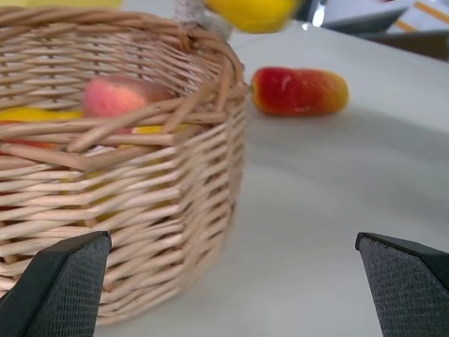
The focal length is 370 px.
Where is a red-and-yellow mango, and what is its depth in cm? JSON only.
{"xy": [298, 90], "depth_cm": 36.5}
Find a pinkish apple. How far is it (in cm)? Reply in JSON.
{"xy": [126, 92], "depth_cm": 24.2}
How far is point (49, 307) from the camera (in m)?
0.07
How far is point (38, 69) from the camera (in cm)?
26.3
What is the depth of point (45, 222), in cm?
13.5
